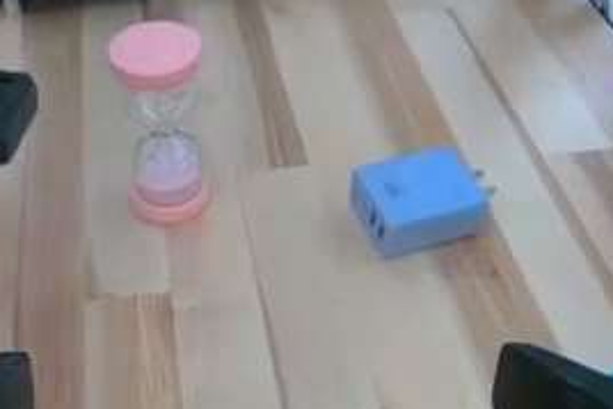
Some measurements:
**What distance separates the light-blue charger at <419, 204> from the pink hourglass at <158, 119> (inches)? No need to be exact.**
5 inches

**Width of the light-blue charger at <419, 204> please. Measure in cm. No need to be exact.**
7 centimetres

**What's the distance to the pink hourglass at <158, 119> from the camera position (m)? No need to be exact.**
0.37 metres

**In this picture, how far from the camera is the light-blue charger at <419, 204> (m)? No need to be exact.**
0.37 metres

